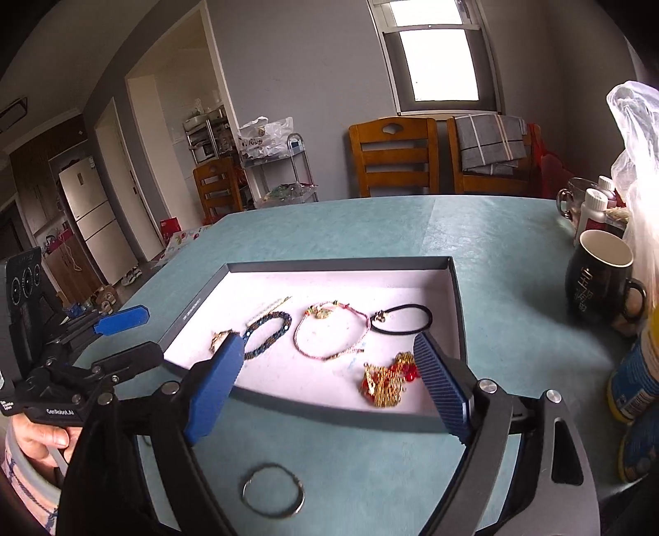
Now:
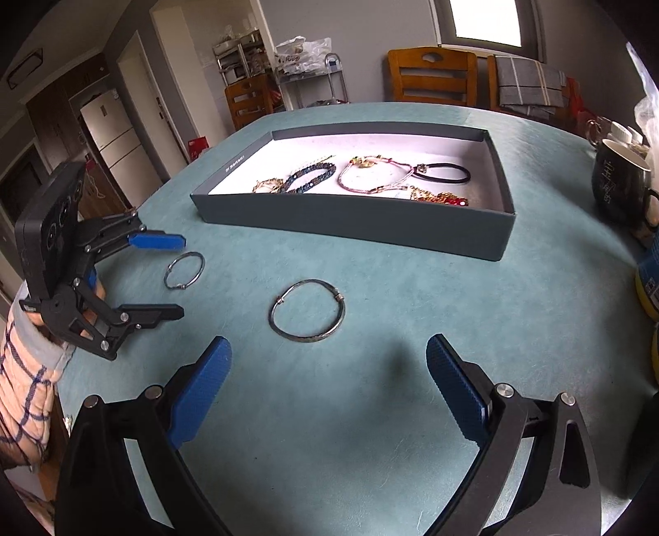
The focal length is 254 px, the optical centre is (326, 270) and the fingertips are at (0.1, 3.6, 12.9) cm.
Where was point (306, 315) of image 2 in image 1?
[272, 496]
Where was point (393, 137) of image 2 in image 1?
[351, 274]
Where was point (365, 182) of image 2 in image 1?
[320, 342]
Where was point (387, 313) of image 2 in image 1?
[341, 498]
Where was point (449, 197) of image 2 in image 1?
[407, 362]
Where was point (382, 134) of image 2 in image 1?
[339, 271]
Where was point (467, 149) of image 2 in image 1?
[430, 278]
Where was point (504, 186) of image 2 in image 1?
[463, 345]
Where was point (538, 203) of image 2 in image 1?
[507, 337]
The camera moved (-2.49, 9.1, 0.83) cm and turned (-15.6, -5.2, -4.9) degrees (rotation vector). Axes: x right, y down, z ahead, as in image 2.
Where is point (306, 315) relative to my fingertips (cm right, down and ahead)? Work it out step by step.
In image 1: (272, 496)
Lens distortion: too large to triangulate
Depth: about 15.8 cm
Right of the camera = (x - centre x) * depth / focal length = (306 - 326) * 15.8 / 254 = -1.2 cm
Down from the camera = (y - centre y) * depth / focal length = (315 - 270) * 15.8 / 254 = 2.8 cm
Offset = (right, down, depth) - fingertips = (-1.2, 2.8, 15.8) - (0.1, 3.6, 12.9) = (-1.3, -0.8, 2.9) cm
If I closed now, would that point be between the fingertips? no
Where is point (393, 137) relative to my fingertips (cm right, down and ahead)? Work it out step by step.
In image 1: (351, 274)
Lens distortion: too large to triangulate
Depth: about 26.9 cm
Right of the camera: about 8.1 cm
Down from the camera: about -16.1 cm
Offset = (right, down, depth) - fingertips = (8.1, -16.1, 26.9) - (0.1, 3.6, 12.9) = (8.0, -19.7, 14.0) cm
If I closed now, would that point be between the fingertips? no
